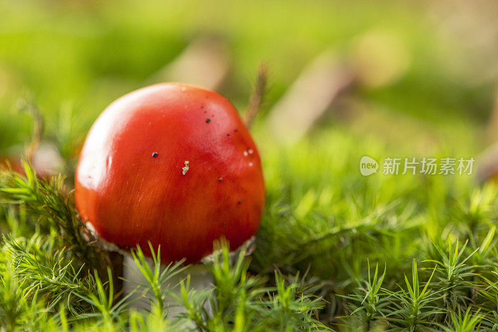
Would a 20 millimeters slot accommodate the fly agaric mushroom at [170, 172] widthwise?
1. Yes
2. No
2
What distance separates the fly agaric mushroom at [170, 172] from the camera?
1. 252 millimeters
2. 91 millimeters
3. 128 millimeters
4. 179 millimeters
3
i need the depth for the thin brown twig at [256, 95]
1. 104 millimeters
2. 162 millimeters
2
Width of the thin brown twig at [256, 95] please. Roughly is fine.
3 millimeters
